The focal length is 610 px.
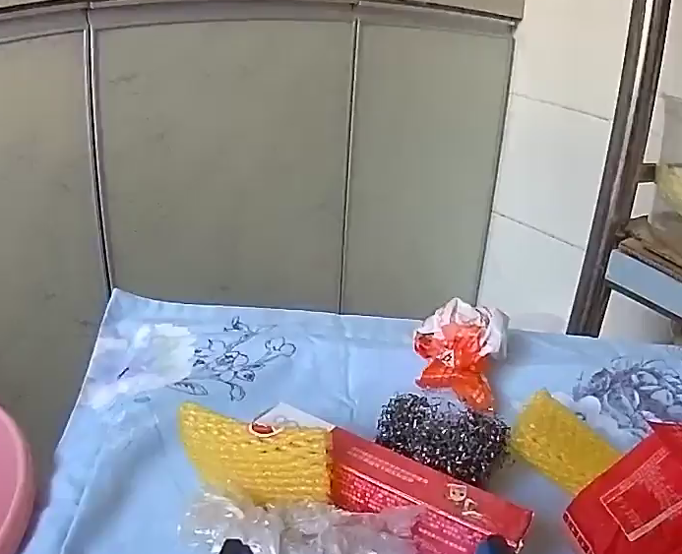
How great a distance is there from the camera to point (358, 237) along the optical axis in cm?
103.2

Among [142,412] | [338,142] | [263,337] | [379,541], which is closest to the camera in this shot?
[379,541]

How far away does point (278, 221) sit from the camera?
0.92 m

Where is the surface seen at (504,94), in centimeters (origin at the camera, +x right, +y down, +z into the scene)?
(30.9, -36.5, 112.2)

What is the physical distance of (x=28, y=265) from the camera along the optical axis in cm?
69.3

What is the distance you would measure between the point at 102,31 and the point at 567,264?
889 millimetres

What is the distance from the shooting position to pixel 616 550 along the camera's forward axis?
0.675 ft

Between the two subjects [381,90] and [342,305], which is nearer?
[381,90]

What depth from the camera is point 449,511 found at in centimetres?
23.6

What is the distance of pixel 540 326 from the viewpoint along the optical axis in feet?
3.67

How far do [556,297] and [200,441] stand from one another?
1011 mm

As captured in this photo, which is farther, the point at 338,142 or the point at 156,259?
the point at 338,142

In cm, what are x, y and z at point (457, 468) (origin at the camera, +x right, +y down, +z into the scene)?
(5.3, 8.7, 26.5)

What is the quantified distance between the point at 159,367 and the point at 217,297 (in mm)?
528

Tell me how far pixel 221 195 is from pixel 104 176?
176mm

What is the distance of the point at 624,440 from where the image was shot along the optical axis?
34.4 cm

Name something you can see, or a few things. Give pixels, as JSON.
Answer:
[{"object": "clear plastic wrap", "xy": [312, 547]}]

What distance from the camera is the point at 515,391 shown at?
38.1 cm
